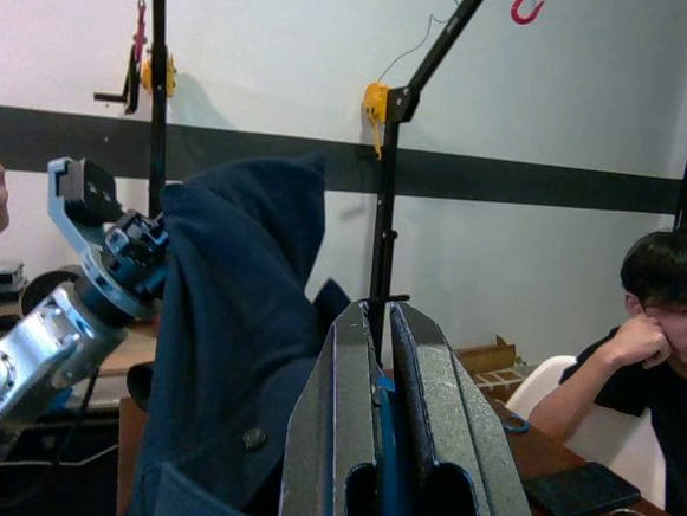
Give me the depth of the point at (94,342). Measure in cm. About 34.8cm
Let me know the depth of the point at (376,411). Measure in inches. About 2.9in
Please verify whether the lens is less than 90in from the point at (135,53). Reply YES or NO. YES
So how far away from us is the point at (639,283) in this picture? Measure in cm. About 80.3cm
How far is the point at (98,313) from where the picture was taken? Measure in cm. About 34.8cm
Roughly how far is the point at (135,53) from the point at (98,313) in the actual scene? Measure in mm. About 1186mm
